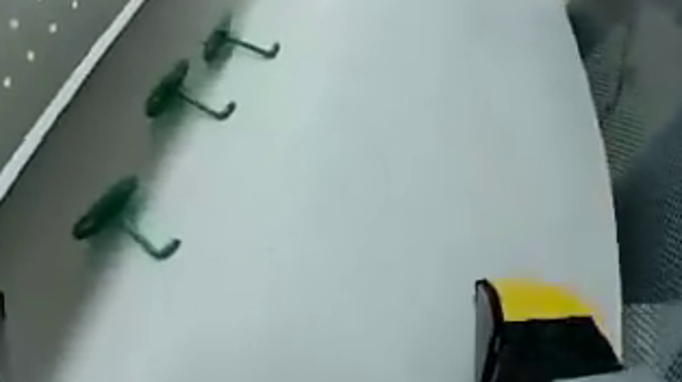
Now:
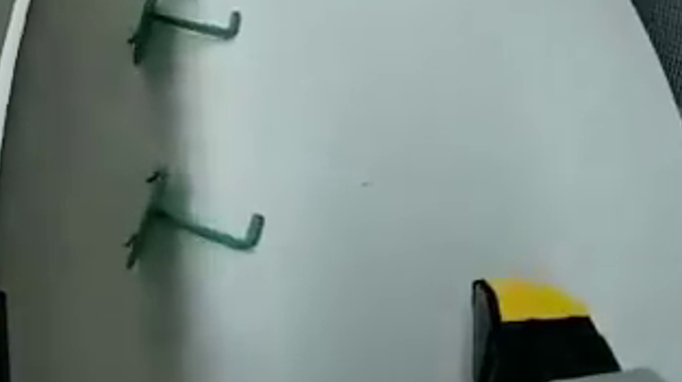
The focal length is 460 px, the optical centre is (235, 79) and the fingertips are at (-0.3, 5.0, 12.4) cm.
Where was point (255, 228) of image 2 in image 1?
[170, 247]
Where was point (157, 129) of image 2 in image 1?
[144, 162]
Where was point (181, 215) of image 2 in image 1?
[130, 221]
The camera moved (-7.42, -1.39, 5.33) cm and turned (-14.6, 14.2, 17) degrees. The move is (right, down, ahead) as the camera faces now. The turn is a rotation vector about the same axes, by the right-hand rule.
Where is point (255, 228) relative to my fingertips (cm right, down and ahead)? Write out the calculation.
Match in image 1: (170, 247)
Lens distortion: small
Without the rotation = (170, 247) rotated by (14.6, -14.2, -17) degrees = (92, 158)
Shift in x = 92 - 255 = -163 px
Pixels from centre = 92 - 235 = -143 px
Depth = (focal length * move right - pixels from centre * move ahead) / shift = (460 * (-7.42) - (-143) * 5.33) / (-163) = (-3413.2 - (-762.19)) / (-163) = -2651.01 / (-163) = 16.3 cm
Right of the camera ≈ 0.7 cm
Down from the camera ≈ 5.5 cm
Offset = (right, down, depth) - fingertips = (0.7, 5.5, 16.3) - (-0.3, 5.0, 12.4) = (1.0, 0.5, 3.9) cm
Between the fingers? no
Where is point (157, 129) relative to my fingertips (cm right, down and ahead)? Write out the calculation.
Match in image 1: (144, 162)
Lens distortion: small
Without the rotation = (144, 162) rotated by (14.6, -14.2, -17) degrees = (35, 89)
Shift in x = 35 - 157 = -122 px
Pixels from centre = 35 - 235 = -200 px
Depth = (focal length * move right - pixels from centre * move ahead) / shift = (460 * (-7.42) - (-200) * 5.33) / (-122) = (-3413.2 - (-1066)) / (-122) = -2347.2 / (-122) = 19.2 cm
Right of the camera = (x - centre x) * depth / focal length = (157 - 235) * 19.2 / 460 = -3.3 cm
Down from the camera = (y - centre y) * depth / focal length = (129 - 79) * 19.2 / 460 = 2.1 cm
Offset = (right, down, depth) - fingertips = (-3.3, 2.1, 19.2) - (-0.3, 5.0, 12.4) = (-3.0, -2.9, 6.8) cm
Between the fingers? no
